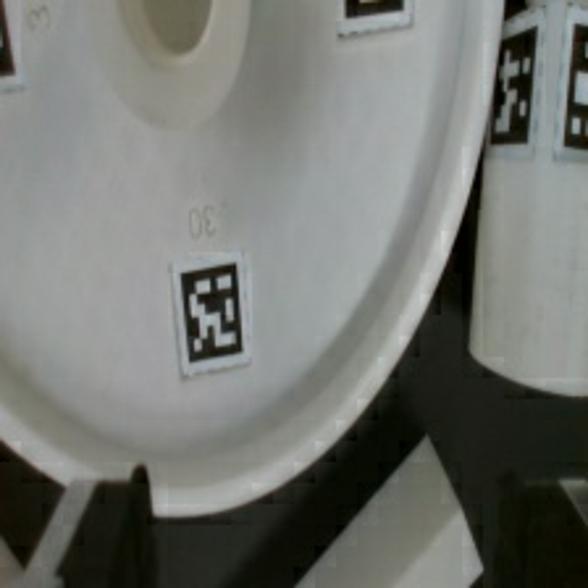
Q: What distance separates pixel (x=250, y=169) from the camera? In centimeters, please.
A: Close to 14.2 cm.
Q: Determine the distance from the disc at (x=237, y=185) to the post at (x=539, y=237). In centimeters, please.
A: Somewhere around 9.8 cm.
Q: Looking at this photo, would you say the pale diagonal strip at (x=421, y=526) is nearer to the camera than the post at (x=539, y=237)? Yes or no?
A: No.
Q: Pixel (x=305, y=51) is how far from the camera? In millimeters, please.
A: The depth is 137 mm.
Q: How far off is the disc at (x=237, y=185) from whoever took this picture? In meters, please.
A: About 0.143 m.
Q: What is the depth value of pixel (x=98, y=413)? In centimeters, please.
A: That's 15.2 cm.
